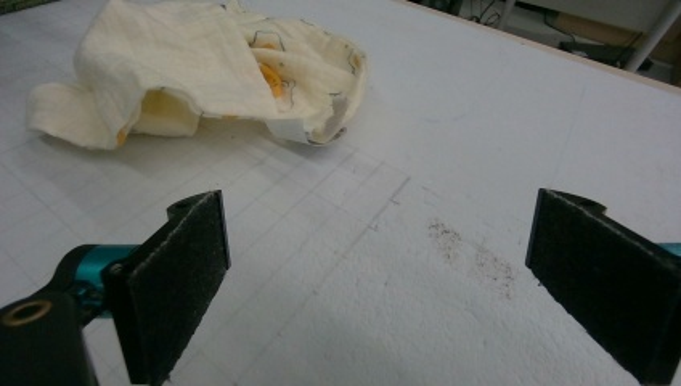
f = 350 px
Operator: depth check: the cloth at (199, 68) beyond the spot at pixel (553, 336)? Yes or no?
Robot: Yes
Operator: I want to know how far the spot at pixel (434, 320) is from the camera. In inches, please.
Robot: 6.1 inches
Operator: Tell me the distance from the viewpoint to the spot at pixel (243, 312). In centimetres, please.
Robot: 15.0 centimetres
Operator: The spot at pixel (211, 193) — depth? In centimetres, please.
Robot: 9.0 centimetres
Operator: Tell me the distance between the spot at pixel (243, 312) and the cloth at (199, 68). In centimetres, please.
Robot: 15.7 centimetres
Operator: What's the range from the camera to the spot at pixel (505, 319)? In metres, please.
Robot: 0.157 metres
